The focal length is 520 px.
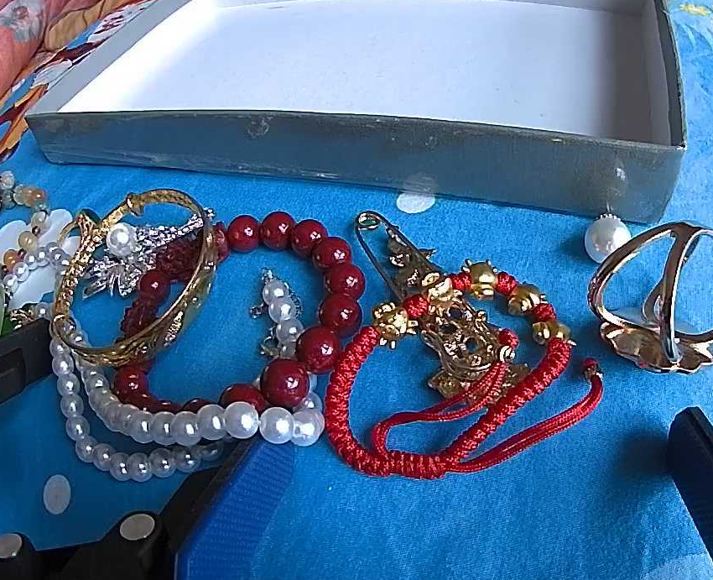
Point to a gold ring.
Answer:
[671,291]

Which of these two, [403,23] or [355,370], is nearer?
[355,370]

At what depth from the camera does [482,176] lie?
0.150m

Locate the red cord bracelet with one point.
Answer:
(451, 463)

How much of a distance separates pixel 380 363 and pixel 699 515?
0.085 m

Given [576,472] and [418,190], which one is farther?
[418,190]

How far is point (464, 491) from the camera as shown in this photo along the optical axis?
4.30 inches

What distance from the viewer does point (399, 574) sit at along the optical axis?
10.1 centimetres

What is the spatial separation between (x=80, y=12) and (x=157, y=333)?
1069mm

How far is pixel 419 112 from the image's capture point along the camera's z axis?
0.193 meters

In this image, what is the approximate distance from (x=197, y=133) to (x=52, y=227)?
0.295ft

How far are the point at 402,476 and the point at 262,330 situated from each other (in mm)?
59

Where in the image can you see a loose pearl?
(606, 237)

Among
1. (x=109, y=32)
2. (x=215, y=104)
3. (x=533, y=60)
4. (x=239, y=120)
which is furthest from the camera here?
(x=109, y=32)

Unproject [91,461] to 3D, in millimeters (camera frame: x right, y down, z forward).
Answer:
(-79, 48, 131)

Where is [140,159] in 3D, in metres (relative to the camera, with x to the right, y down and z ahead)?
(-0.095, -0.054, 0.204)

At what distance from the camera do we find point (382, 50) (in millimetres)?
230

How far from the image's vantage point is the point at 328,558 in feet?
0.350

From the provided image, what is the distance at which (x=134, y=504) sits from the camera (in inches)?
4.87

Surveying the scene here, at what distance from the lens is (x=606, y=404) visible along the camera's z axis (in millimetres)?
113
